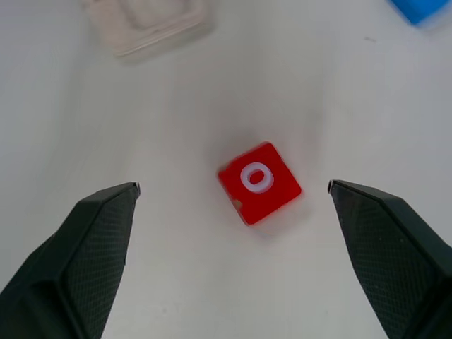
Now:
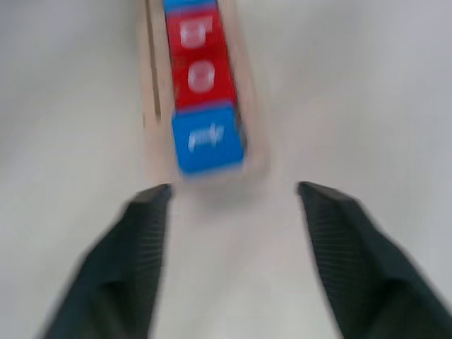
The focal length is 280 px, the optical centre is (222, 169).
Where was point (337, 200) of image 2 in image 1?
on the gripper
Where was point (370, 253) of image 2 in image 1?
on the gripper
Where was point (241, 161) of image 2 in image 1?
moved
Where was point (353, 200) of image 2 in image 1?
on the gripper
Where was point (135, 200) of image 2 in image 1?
on the gripper
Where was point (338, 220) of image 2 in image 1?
on the gripper
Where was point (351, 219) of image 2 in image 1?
on the gripper
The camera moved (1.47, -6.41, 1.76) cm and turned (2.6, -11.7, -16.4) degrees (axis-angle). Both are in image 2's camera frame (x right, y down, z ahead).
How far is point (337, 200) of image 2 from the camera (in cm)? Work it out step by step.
In image 1: it moves with the camera, so can't triangulate
Depth by eye ≈ 7.6 cm
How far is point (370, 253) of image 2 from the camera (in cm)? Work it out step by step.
In image 1: it moves with the camera, so can't triangulate
Depth by eye ≈ 6.2 cm
